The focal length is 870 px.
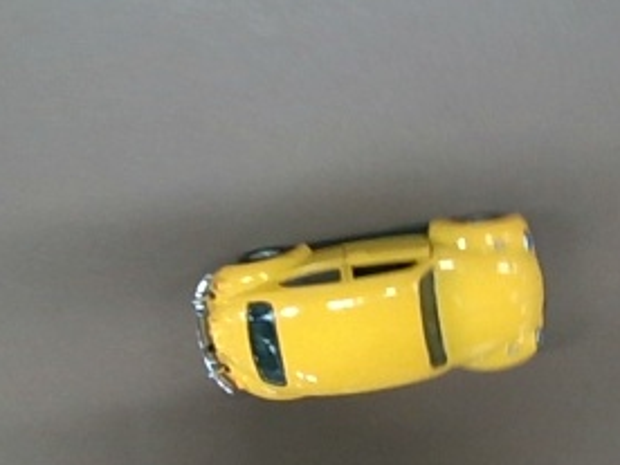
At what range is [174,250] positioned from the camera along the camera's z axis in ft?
0.931

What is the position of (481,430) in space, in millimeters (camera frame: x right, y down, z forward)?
(58, 67, 294)

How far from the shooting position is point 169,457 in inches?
11.71

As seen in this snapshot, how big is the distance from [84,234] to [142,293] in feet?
0.087

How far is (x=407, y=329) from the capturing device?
0.256m

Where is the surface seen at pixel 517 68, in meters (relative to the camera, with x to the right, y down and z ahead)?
(0.065, -0.051, 0.270)

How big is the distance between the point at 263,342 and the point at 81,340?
6.9cm

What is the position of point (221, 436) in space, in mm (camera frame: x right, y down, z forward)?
(-30, 69, 296)

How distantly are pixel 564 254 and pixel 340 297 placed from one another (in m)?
0.079

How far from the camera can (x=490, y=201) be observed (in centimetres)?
27.9

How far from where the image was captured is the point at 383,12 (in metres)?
0.267

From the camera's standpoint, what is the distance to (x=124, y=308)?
0.944 feet

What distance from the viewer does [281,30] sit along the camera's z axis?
26.9cm

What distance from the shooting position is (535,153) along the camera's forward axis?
0.275 m

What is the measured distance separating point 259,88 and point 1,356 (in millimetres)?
124

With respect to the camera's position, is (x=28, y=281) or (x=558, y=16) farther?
(x=28, y=281)

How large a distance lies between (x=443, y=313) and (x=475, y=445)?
63 mm

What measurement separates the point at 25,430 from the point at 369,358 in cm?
12.4

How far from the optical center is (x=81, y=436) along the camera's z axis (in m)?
0.297

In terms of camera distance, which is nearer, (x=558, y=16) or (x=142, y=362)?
(x=558, y=16)

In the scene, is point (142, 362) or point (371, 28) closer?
point (371, 28)
